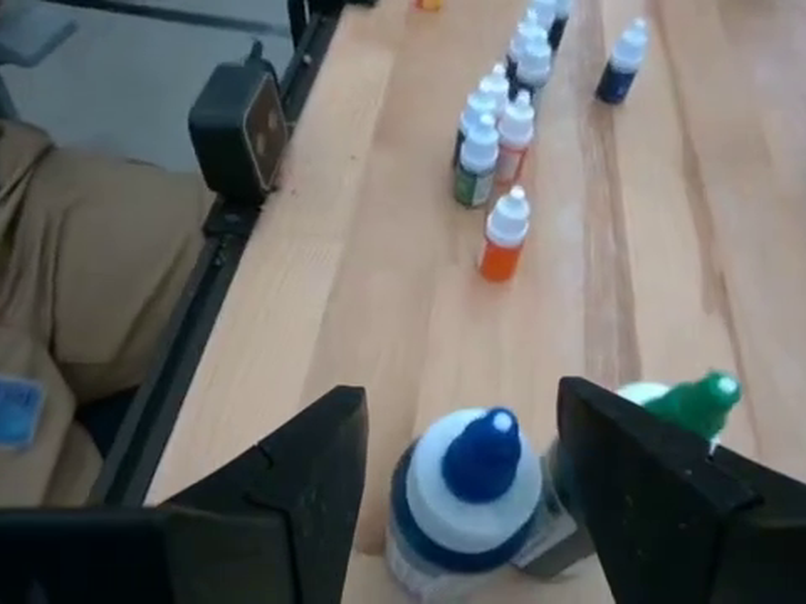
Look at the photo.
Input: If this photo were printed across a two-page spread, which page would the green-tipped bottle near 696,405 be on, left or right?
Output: Right.
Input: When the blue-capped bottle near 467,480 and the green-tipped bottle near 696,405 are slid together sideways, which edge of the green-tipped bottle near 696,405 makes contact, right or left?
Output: Left.
